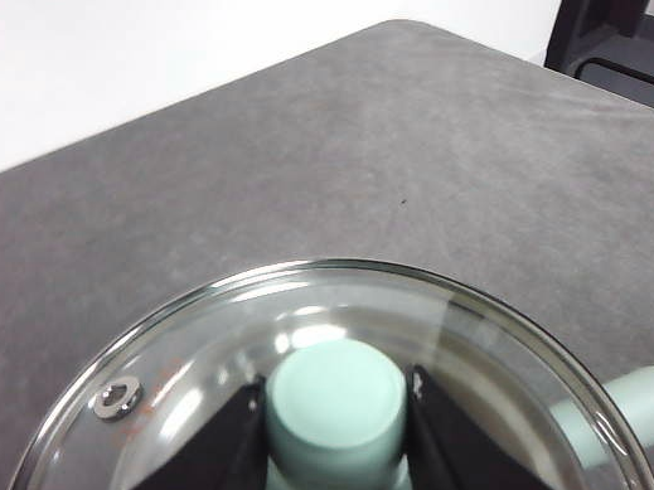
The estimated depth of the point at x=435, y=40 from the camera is 81 centimetres.
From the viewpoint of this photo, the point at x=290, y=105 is 66 centimetres away.
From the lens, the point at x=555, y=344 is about 17 centimetres away.
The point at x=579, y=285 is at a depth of 47 centimetres.
